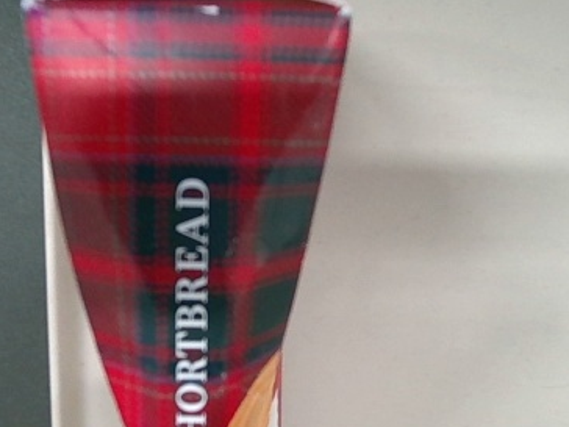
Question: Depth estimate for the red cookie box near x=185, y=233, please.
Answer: 3.1 inches

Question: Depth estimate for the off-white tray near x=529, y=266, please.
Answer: 9.1 inches

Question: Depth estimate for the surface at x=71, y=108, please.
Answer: 2.9 inches

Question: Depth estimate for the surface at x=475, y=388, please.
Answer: 9.3 inches

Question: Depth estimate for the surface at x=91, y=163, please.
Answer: 3.0 inches

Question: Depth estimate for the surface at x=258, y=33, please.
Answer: 2.9 inches

